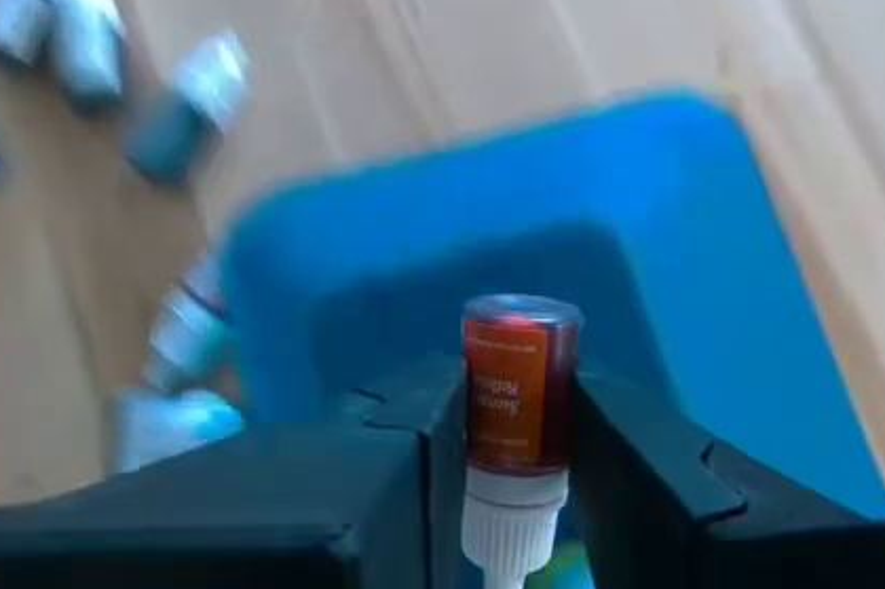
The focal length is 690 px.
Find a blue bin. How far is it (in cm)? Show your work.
Location: (600, 210)
Opposite edges: (239, 222), (813, 311)
Apparent span = √((813 − 239)² + (311 − 222)²) = 581 px
Real span ≈ 13.3 cm
Depth = focal length × real span / apparent span = 690 × 13.3 / 581 = 15.8 cm
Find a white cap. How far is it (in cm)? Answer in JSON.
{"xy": [512, 505], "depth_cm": 9.5}
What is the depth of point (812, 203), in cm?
23.7
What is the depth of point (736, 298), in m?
0.159
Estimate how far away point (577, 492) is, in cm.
9.2
